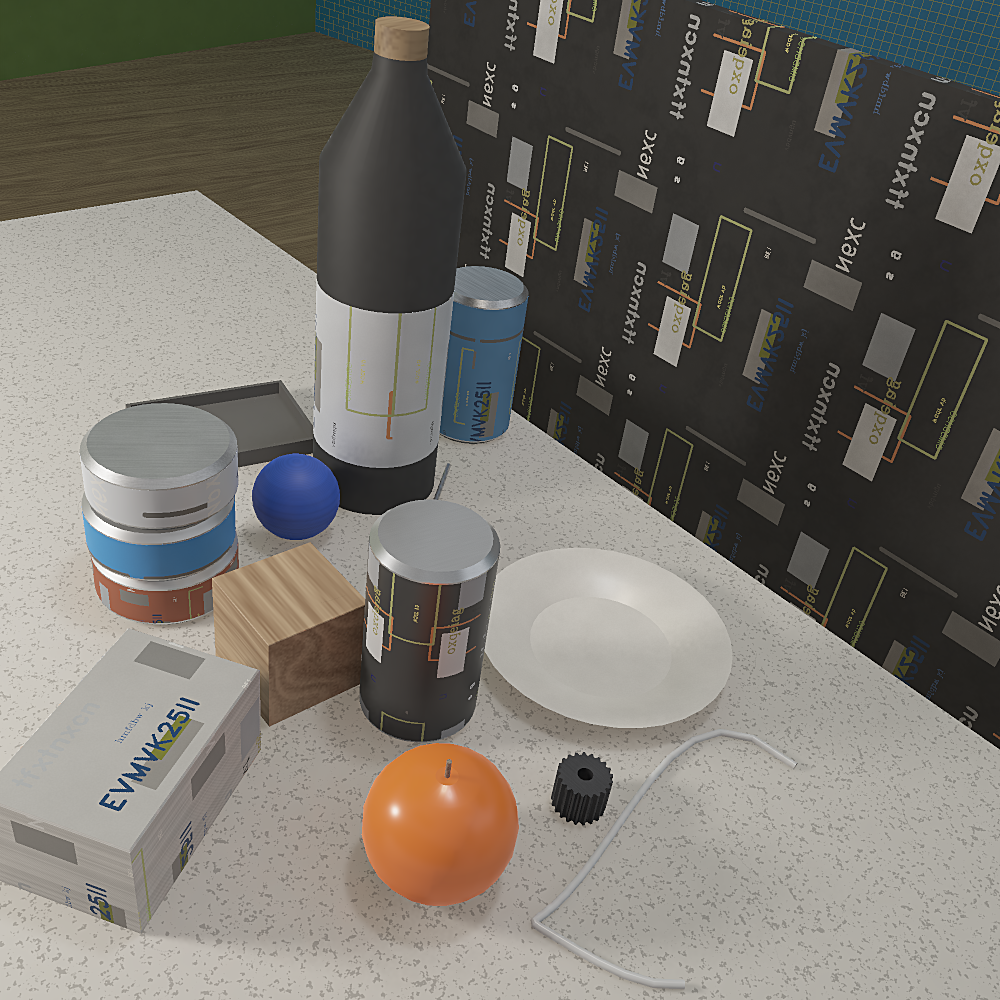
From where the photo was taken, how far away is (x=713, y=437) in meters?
1.141

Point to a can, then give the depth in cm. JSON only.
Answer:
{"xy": [426, 618], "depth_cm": 52.1}

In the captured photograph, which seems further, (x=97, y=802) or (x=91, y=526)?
(x=91, y=526)

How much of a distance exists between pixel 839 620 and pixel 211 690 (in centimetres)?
75.9

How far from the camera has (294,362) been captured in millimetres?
892

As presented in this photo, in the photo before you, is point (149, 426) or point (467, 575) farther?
point (149, 426)

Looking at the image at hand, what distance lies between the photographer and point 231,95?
384.5 cm

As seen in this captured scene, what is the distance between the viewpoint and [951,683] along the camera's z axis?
1.014 metres

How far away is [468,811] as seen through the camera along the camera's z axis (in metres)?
0.469

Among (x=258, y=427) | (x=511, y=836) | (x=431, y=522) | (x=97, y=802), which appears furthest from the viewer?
(x=258, y=427)

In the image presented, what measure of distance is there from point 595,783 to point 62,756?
0.255m

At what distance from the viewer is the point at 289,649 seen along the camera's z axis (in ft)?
1.810

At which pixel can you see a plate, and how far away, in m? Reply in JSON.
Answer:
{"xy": [606, 638], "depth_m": 0.659}

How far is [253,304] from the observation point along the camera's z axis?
96.7 centimetres

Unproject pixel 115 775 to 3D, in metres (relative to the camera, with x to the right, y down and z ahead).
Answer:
(-0.169, 0.121, 0.466)

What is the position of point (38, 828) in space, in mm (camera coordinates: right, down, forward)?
(-195, 139, 448)

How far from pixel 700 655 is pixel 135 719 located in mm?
329

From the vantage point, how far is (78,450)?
75.6cm

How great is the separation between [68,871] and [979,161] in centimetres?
80.7
